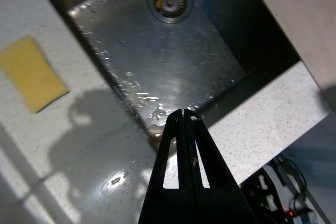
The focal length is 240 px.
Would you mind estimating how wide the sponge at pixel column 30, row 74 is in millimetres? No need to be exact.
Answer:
58
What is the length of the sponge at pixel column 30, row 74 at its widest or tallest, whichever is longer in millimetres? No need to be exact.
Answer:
102
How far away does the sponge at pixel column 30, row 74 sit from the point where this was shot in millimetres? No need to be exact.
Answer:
340
